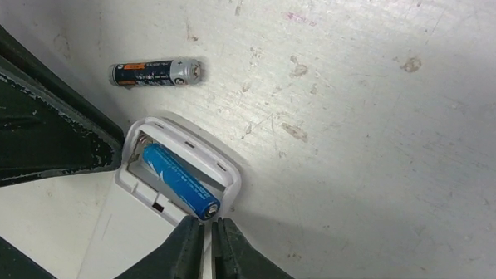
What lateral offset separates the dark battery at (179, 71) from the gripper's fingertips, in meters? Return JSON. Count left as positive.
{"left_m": 0.01}
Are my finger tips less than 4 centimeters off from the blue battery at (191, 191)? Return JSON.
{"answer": true}
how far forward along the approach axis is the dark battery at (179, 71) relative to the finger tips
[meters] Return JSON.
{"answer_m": 0.04}
